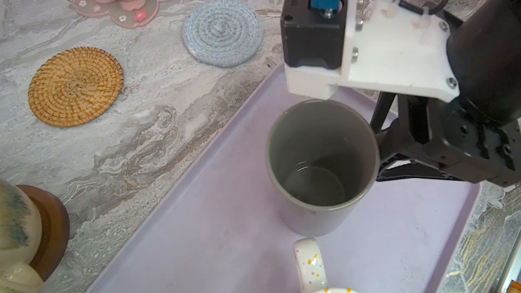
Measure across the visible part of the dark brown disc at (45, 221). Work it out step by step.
Physical size ≈ 8.0 cm
Edge pixels: (40, 189), (53, 270)
Size in pixels = √((53 - 40)² + (270 - 189)²) = 82 px
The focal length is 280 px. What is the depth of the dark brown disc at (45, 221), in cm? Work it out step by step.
Depth = focal length × physical size / size in pixels = 280 × 8.0 / 82 = 27.3 cm
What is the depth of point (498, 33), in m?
0.129
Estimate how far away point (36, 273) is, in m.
0.234
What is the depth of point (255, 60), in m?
0.362
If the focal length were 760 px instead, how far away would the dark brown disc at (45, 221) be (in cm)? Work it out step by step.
Depth = focal length × physical size / size in pixels = 760 × 8.0 / 82 = 74.1 cm
